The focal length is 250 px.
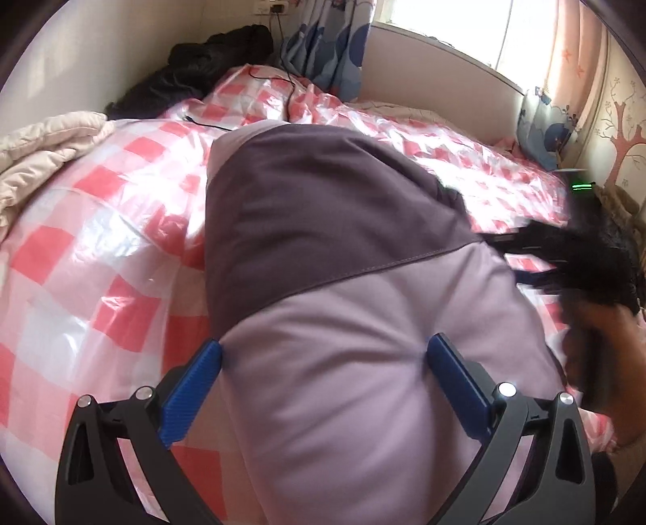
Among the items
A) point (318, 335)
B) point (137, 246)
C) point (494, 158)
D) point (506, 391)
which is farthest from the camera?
point (494, 158)

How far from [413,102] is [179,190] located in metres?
1.051

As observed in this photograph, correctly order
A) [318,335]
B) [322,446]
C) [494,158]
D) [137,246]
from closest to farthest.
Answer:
1. [322,446]
2. [318,335]
3. [137,246]
4. [494,158]

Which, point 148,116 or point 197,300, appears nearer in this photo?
point 197,300

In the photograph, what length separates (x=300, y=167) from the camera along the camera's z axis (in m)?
0.149

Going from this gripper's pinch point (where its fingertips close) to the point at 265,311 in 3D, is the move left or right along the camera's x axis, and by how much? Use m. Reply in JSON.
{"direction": "left", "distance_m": 0.027}

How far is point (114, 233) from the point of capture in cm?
16.9

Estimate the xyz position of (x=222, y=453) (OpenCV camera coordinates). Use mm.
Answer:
(-78, 140, 141)

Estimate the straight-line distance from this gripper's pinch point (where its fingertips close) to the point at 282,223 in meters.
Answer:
0.064

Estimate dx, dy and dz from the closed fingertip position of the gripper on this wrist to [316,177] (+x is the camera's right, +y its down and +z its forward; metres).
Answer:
(-0.005, -0.092, 0.015)

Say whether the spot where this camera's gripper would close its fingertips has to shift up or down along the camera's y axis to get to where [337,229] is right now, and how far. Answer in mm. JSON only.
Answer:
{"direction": "up", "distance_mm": 57}

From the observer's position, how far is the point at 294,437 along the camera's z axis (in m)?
0.085

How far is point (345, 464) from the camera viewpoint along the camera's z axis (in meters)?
0.078

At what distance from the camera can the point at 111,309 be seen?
150 millimetres

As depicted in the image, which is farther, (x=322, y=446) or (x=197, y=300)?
(x=197, y=300)

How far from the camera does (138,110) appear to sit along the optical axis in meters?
0.354

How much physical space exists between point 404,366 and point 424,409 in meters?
0.025

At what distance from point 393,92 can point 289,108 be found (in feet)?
1.808

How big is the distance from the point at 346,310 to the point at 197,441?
161 mm

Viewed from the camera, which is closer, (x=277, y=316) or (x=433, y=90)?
(x=277, y=316)

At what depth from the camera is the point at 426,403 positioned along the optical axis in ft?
0.322

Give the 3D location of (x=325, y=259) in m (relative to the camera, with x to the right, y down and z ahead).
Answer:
(0.000, -0.006, 0.125)

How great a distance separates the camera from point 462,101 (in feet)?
2.759

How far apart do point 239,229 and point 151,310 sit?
0.131m

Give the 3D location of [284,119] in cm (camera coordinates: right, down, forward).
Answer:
(-11.2, -42.0, 59.3)

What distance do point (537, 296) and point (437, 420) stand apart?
0.399 m

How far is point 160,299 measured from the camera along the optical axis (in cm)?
19.5
